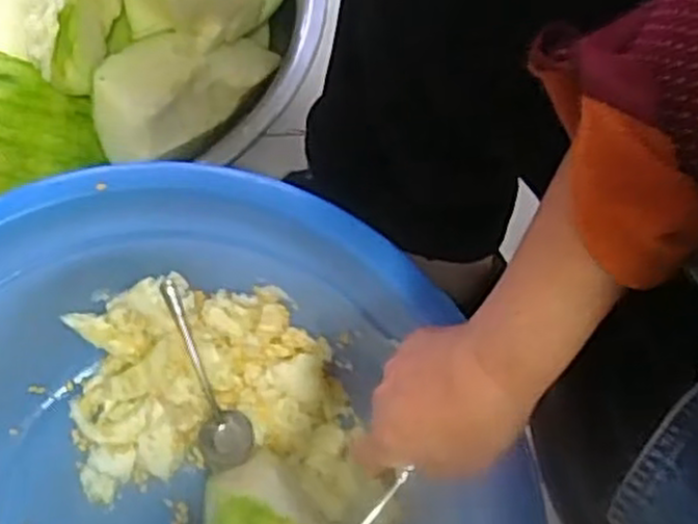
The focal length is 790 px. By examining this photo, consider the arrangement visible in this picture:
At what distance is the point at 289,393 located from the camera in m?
0.675

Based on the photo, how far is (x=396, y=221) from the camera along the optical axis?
1.931 ft

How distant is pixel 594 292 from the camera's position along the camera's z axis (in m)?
0.378

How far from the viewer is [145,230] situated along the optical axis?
60.3 centimetres

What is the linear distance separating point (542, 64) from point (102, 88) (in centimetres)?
37.7

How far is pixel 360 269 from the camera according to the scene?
568 mm

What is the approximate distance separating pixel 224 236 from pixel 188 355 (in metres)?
0.127

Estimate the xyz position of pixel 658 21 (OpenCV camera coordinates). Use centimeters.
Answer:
(13.0, -10.3, 34.3)

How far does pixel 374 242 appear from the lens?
0.565 metres

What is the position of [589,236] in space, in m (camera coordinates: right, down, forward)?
(0.104, -0.012, 0.358)

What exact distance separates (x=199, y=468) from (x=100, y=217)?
241mm

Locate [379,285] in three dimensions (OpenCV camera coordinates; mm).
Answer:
(19, 15, 566)

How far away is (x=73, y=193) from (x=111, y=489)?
267 millimetres

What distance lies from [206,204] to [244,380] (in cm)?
17.2

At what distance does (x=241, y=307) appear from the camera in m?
0.655

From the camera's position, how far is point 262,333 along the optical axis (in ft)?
2.183

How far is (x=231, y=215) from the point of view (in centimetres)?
58.8
